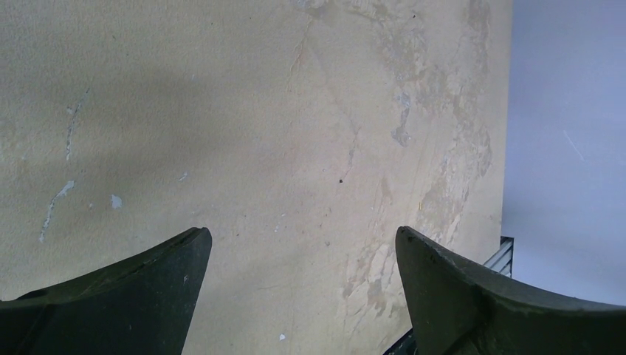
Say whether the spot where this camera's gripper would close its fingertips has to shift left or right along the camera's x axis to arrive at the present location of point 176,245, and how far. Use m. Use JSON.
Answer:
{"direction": "left", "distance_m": 0.044}

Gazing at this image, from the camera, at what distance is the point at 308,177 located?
25.7cm

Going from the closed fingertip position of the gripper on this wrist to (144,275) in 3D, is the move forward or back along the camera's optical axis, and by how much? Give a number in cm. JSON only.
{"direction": "back", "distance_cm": 5.7}

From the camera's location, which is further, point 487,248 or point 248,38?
point 487,248

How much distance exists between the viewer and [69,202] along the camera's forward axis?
0.15 meters

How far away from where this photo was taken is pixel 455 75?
16.43 inches

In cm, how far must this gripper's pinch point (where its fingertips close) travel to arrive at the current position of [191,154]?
9.0

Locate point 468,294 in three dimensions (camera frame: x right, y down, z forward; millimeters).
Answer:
(37, 28, 78)

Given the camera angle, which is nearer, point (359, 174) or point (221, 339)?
point (221, 339)

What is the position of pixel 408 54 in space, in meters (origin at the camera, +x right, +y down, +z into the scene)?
(0.097, -0.135, 0.338)

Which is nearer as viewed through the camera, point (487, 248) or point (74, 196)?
point (74, 196)

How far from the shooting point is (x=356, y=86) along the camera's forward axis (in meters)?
0.29

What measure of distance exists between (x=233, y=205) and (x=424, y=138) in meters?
0.25

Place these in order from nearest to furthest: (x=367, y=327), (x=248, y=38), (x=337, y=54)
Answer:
1. (x=248, y=38)
2. (x=337, y=54)
3. (x=367, y=327)

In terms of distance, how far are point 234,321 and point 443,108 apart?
341 mm

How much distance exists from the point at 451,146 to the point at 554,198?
0.31m

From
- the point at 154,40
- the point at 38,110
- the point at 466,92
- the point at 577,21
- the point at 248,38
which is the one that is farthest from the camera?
the point at 577,21

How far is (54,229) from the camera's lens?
14.9cm

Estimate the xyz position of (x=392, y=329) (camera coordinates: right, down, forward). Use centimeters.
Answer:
(8.8, 17.4, 37.2)

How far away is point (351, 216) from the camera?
0.984ft

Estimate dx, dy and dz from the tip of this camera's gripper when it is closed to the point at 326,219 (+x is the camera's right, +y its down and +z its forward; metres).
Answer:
(0.015, 0.009, 0.129)

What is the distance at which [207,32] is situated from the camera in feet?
0.62

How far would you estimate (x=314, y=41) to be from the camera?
0.25 m

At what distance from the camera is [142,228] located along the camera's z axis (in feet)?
0.58

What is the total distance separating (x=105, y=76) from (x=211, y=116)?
0.189ft

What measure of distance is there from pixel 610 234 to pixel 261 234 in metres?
0.62

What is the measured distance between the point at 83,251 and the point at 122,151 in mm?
53
